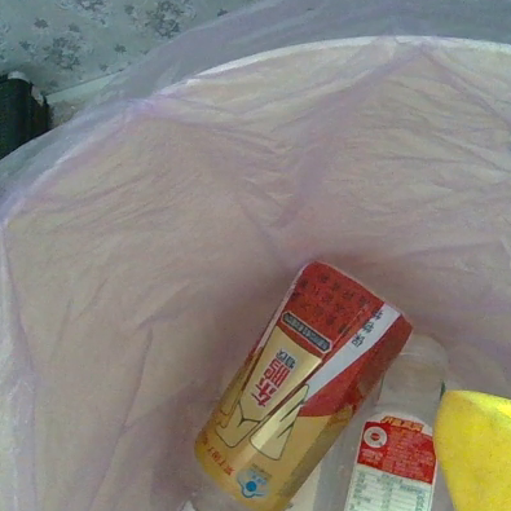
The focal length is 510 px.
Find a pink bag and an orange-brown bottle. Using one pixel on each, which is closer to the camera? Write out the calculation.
Pink bag: at (104, 242), depth ≈ 19.9 cm
Orange-brown bottle: at (298, 391), depth ≈ 28.0 cm
Comparison: 19.9 < 28.0
Closer to the camera: pink bag
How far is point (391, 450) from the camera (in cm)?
28.9
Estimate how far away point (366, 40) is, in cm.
14.8
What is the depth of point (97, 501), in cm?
23.3
